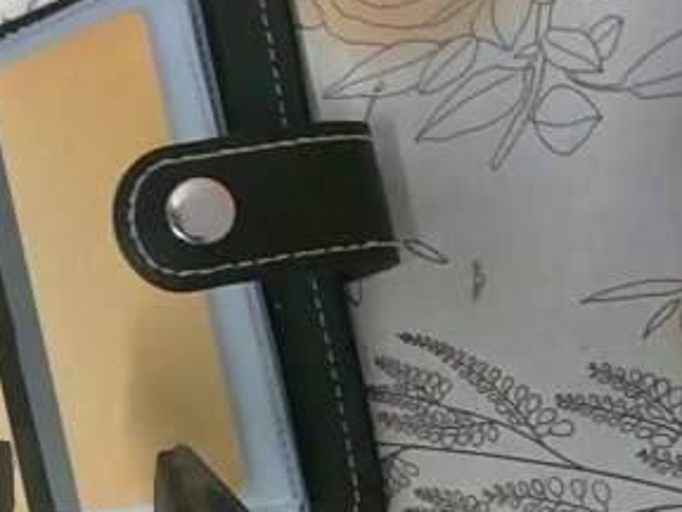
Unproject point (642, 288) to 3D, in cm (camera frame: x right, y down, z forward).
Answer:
(4.2, 0.5, 16.0)

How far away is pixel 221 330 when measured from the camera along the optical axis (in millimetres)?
175

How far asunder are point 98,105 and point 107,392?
2.05 inches

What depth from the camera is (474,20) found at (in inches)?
6.64

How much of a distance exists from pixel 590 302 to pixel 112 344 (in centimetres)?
7.9

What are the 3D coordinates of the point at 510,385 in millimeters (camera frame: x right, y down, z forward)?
(25, 20, 167)

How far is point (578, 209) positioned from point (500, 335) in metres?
0.022

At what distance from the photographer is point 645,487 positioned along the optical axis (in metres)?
0.160

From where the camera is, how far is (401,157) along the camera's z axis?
17.3 centimetres

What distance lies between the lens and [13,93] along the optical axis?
18.9cm

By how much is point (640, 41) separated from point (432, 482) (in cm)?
7.2

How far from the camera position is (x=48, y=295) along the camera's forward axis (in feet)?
0.612

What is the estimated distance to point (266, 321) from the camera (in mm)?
173

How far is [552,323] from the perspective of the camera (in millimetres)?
165

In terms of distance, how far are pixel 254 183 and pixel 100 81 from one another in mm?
48

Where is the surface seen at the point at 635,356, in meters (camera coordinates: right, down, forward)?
(0.041, 0.015, 0.161)

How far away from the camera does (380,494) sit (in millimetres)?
171

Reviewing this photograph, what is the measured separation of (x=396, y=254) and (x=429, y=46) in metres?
0.033
